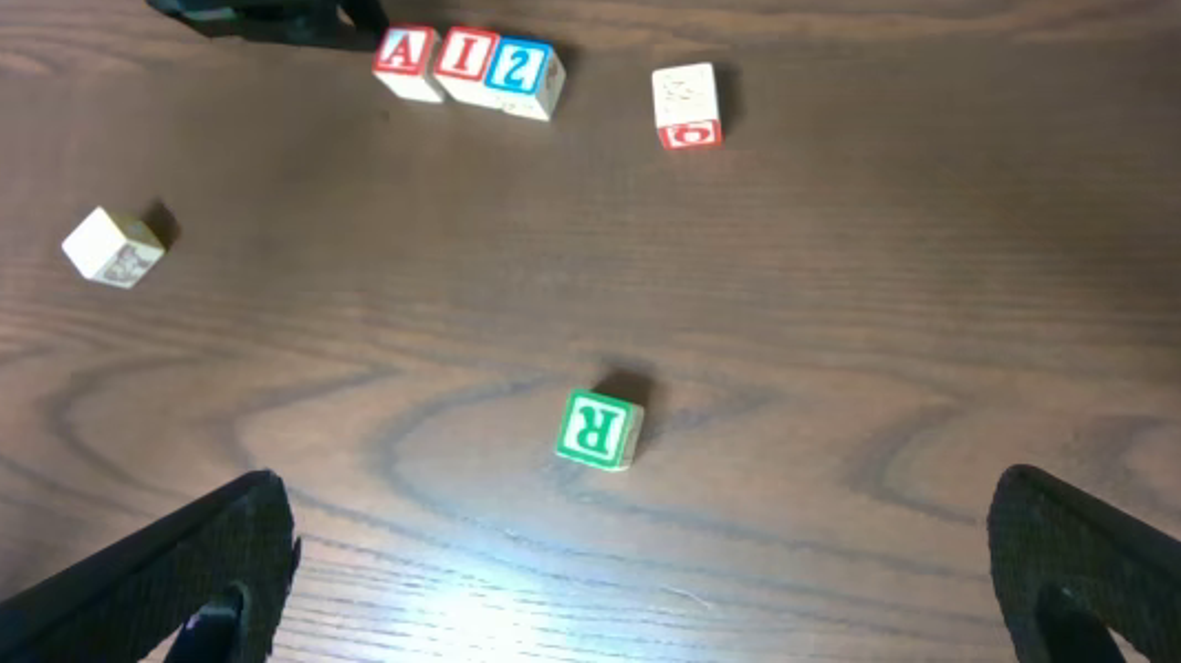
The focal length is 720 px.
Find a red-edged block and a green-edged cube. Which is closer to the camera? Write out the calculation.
Red-edged block: at (472, 45), depth ~ 37.5 cm
Green-edged cube: at (600, 429), depth ~ 31.3 cm
Comparison: 31.3 < 37.5
Answer: green-edged cube
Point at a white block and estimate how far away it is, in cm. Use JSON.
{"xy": [113, 250], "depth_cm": 38.9}
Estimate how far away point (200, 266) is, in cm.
41.1
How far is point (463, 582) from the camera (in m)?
0.34
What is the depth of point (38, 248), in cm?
43.7
